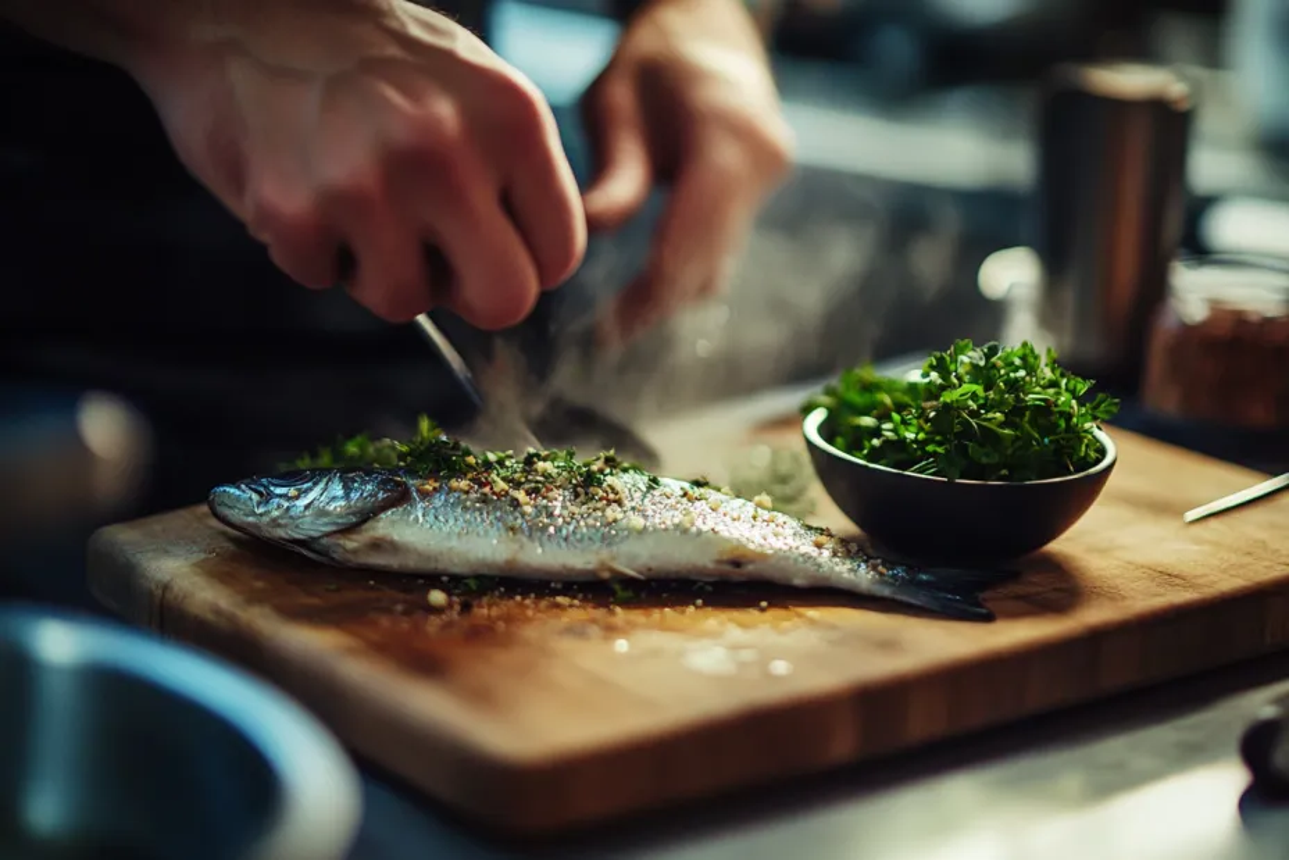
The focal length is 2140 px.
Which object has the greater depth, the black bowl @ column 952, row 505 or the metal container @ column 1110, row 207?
Probably the metal container.

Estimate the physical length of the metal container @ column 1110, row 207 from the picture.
Roughly 15.8 cm at its longest.

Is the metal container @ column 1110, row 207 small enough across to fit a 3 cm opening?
No.

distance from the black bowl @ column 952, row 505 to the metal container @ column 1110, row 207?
Around 36.9 cm.

